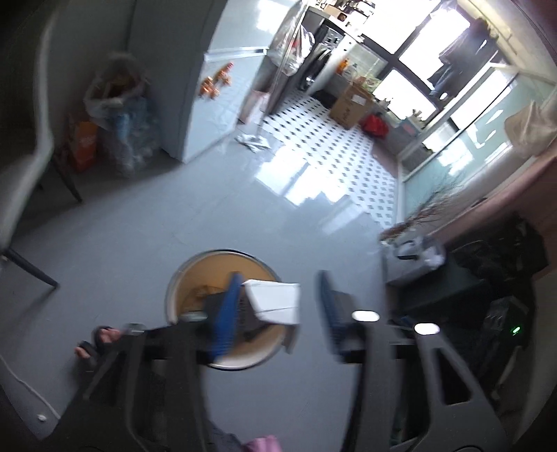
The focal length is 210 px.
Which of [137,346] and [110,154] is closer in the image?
[137,346]

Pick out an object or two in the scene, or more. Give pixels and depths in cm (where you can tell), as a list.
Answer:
- white folded card (275,301)
- bin (223,267): 45.7 cm

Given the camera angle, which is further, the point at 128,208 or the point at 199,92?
the point at 128,208

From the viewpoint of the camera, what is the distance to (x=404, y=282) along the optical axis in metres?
1.096

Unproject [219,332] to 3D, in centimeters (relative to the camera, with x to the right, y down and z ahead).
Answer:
(-2.3, 4.4, 7.5)

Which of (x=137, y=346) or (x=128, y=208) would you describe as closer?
(x=137, y=346)

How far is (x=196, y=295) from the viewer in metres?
0.548

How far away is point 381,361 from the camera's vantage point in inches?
2.08

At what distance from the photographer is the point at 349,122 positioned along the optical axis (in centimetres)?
200.5

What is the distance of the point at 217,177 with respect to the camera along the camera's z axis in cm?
101.6

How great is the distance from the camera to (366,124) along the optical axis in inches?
86.28

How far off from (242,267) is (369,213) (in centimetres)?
124.2

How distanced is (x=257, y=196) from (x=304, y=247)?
1.126ft

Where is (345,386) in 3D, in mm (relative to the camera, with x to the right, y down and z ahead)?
(309, 754, 740)

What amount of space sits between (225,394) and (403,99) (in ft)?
10.115

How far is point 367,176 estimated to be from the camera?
1.707 meters

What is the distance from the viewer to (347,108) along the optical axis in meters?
1.911

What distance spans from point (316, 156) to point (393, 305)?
3.749ft
